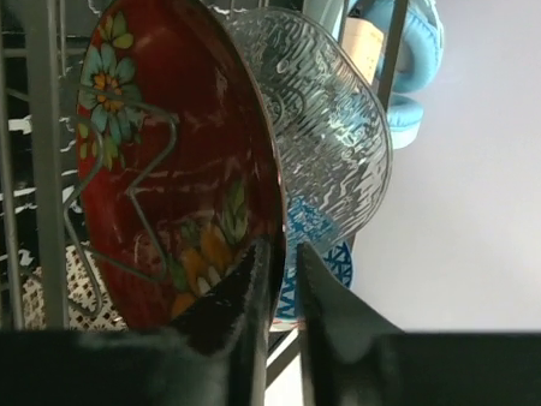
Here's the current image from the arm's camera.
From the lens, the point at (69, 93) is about 24.6 centimeters away.
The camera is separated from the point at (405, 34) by 47.6 centimeters.
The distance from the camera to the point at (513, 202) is 54.9 centimeters.
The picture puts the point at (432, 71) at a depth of 50.3 centimeters.
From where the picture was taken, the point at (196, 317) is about 8.5 centimeters away.
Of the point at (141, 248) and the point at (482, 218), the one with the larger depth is the point at (482, 218).
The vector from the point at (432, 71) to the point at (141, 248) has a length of 41.4 centimeters.
